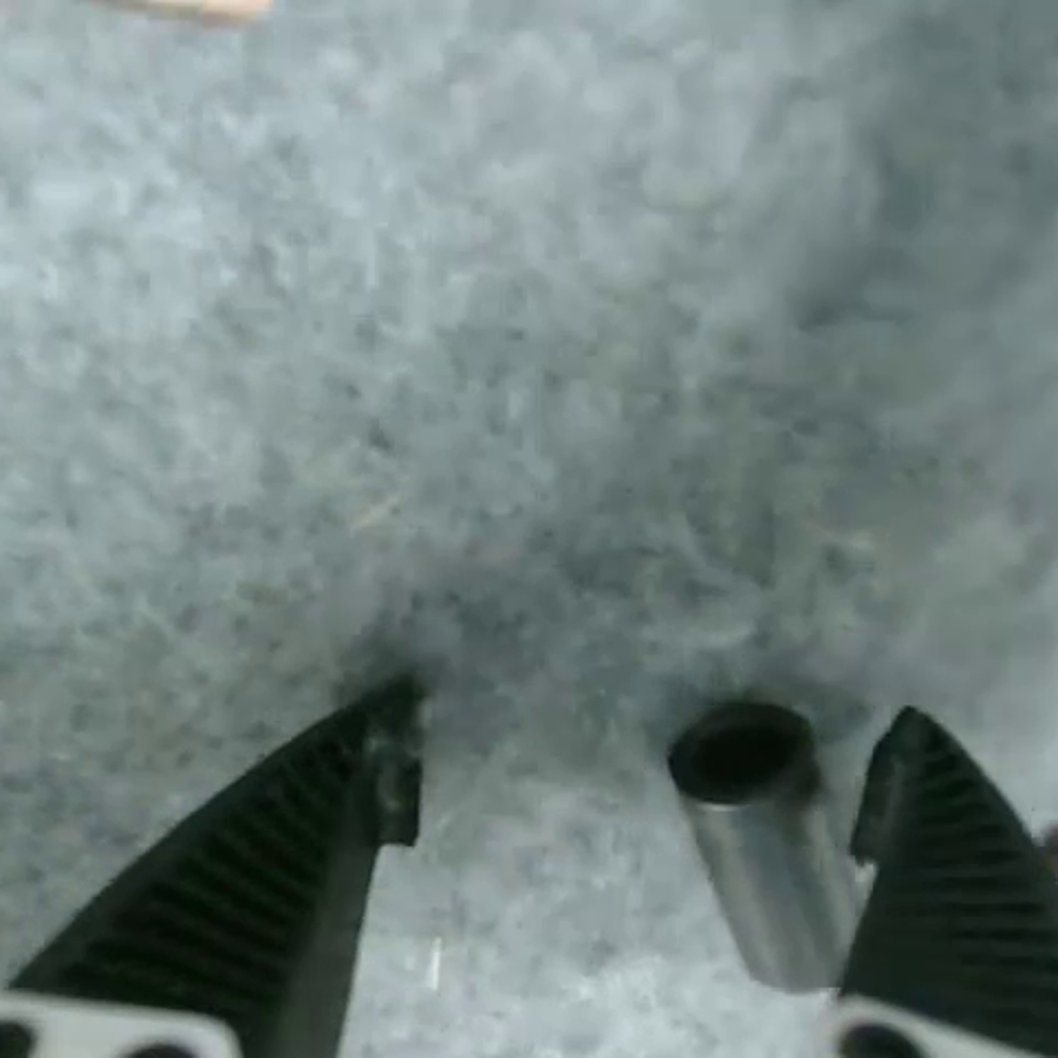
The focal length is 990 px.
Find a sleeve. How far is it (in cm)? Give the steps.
Location: (759, 847)
Endpoints: (708, 871), (829, 824)
Size in pixels = √((829 - 708)² + (871 - 824)²) = 130 px
Actual size ≈ 1.6 cm
Distance from the camera = focal length · actual size / size in pixels = 990 · 1.6 / 130 = 12.2 cm
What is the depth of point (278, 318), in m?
0.097
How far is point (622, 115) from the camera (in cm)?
9.9
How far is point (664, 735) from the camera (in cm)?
12.5
